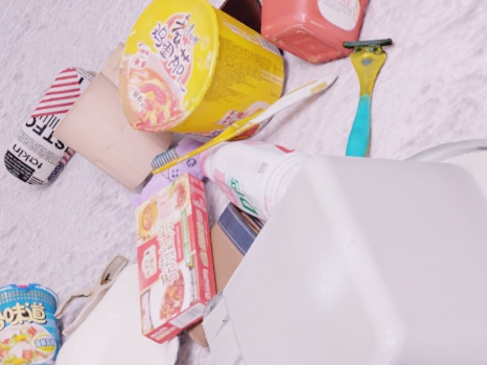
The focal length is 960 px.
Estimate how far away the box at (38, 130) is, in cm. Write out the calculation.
Edge pixels: (90, 71), (21, 180)
Physical size across the view ≈ 16.3 cm
Apparent size = √((90 − 21)² + (180 − 71)²) = 129 px
Depth = focal length × physical size ÷ apparent size = 960 × 16.3 ÷ 129 = 121.3 cm
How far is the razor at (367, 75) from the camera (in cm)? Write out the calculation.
Edge pixels: (366, 40), (368, 155)
Physical size across the view ≈ 9.8 cm
Apparent size = √((368 − 366)² + (155 − 40)²) = 115 px
Depth = focal length × physical size ÷ apparent size = 960 × 9.8 ÷ 115 = 81.8 cm
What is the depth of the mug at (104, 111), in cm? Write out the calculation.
Edge pixels: (123, 47), (56, 138)
Physical size across the view ≈ 12.0 cm
Apparent size = √((123 − 56)² + (138 − 47)²) = 113 px
Depth = focal length × physical size ÷ apparent size = 960 × 12.0 ÷ 113 = 101.9 cm
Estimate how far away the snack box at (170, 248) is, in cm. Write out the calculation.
Edge pixels: (169, 184), (180, 333)
Physical size across the view ≈ 13.9 cm
Apparent size = √((180 − 169)² + (333 − 184)²) = 149 px
Depth = focal length × physical size ÷ apparent size = 960 × 13.9 ÷ 149 = 89.6 cm
